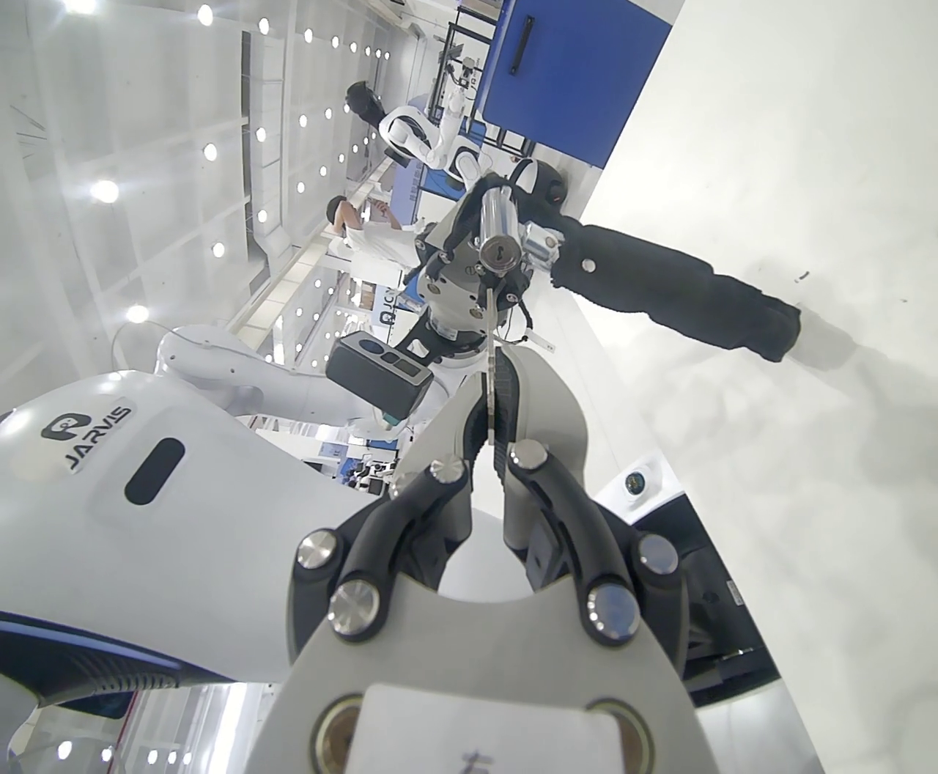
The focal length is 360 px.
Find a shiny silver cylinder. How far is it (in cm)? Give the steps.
Position in the image: (500, 240)
Endpoints: (480, 231), (519, 231)
Size in pixels = 519 − 480 = 39 px
Actual size ≈ 1.9 cm
Depth = focal length × actual size / size in pixels = 360 × 1.9 / 39 = 17.5 cm
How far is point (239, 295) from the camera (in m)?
5.088
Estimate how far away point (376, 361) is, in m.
0.239
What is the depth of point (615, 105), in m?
1.009
